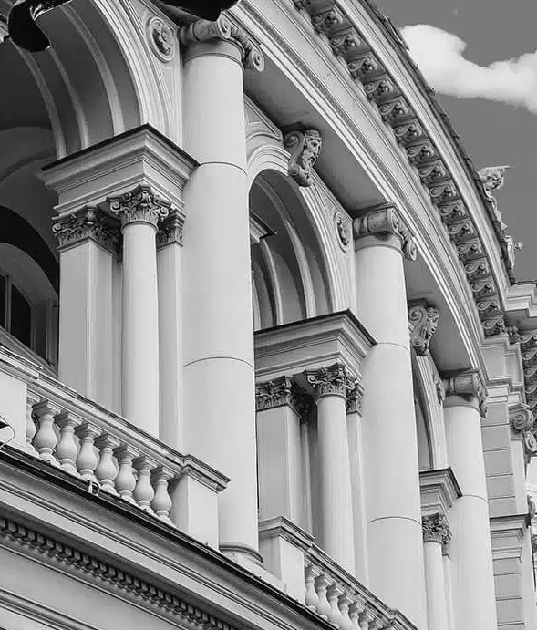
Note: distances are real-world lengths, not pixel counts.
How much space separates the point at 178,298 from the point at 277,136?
4401 mm

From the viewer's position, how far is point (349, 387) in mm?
25391

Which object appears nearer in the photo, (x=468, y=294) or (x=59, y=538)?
(x=59, y=538)

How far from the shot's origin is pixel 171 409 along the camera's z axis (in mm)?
20908

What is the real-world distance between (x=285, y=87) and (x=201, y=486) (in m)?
6.53

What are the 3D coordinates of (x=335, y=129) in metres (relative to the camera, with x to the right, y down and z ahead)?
(0.80, -2.21, 25.46)

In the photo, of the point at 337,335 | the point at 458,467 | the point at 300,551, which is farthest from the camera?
the point at 458,467

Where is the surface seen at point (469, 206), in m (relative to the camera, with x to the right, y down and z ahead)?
(2.81, -1.52, 29.94)

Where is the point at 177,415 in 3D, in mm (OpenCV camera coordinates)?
(-888, 976, 20847)

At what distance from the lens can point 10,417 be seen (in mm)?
17206

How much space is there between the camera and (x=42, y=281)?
2661 centimetres

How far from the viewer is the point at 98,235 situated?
71.5 ft

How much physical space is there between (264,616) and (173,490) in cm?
150

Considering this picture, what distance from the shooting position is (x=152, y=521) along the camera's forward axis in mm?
17294

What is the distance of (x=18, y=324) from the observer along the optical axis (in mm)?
26409

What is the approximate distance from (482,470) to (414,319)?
116 inches

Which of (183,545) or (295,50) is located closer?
(183,545)

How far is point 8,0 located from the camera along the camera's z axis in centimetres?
2199

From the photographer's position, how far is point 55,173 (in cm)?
2201

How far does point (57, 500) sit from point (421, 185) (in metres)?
13.1

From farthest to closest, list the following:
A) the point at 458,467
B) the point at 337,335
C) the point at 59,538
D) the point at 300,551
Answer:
the point at 458,467 → the point at 337,335 → the point at 300,551 → the point at 59,538

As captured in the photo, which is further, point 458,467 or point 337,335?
point 458,467

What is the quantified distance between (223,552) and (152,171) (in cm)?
410
